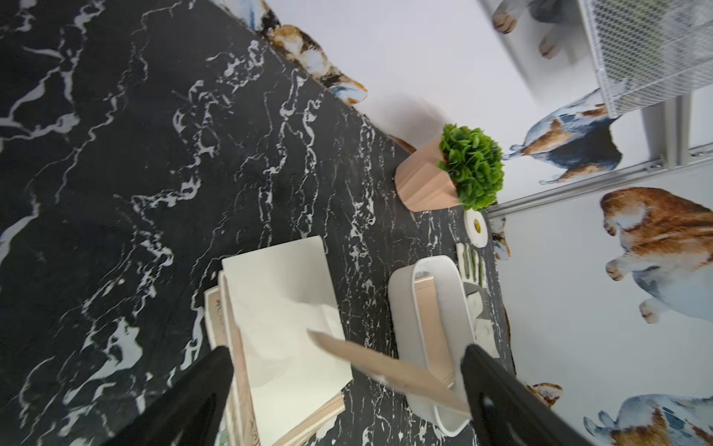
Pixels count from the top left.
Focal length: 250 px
In the gripper's forward direction, the gap from the tips to the paper seen at [280, 290] measures 169 mm.
Measured sideways from the fingers, the position of the paper seen at [280, 290] is 82 mm to the left.
